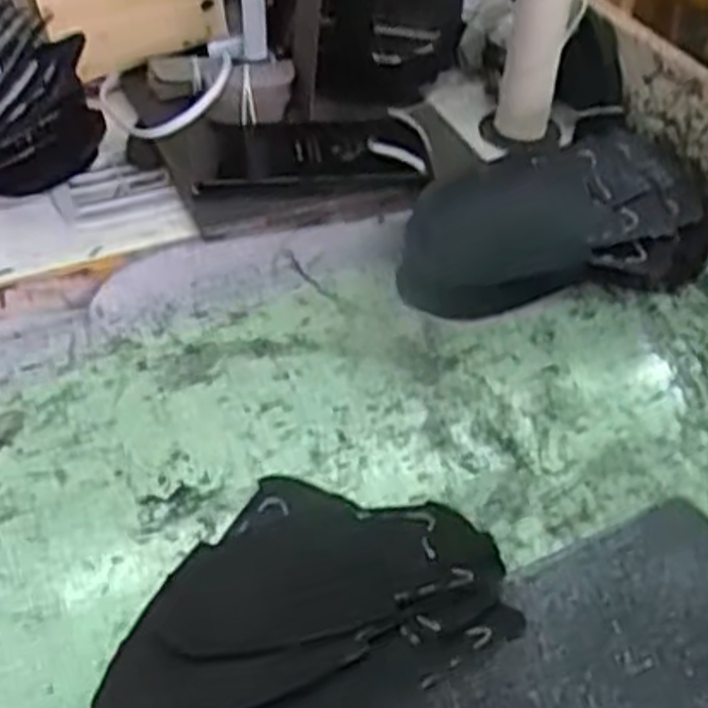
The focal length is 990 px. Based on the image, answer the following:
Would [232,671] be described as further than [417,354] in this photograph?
No

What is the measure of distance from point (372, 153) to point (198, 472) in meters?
0.250

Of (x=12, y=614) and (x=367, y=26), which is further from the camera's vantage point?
(x=367, y=26)

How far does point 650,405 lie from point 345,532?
19.8 cm

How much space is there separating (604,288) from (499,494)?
18.3 cm

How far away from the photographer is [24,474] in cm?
51.6

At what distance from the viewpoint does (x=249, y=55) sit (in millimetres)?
693

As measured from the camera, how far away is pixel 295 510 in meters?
0.503

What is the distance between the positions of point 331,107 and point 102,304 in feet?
0.723

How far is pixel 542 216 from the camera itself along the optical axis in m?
0.597

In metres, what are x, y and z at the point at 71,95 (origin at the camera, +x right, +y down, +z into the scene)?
(-0.176, -0.162, 0.618)

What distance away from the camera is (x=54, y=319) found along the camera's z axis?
1.983 feet

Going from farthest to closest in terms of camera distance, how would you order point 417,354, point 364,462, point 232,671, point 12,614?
point 417,354
point 364,462
point 12,614
point 232,671

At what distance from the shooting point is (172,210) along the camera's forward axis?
2.078ft

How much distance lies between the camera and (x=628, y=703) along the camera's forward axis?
0.408 metres

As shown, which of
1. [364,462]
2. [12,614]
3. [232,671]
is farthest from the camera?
[364,462]

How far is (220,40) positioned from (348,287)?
0.238 m

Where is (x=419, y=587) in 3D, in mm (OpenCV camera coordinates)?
(29, 102, 439)

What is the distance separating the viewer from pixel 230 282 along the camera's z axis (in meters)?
0.622

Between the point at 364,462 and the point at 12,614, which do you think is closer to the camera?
the point at 12,614

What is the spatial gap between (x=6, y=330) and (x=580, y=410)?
13.43 inches

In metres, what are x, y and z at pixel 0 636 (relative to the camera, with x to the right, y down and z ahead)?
(-0.158, 0.127, 0.453)

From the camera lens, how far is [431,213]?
2.014 ft
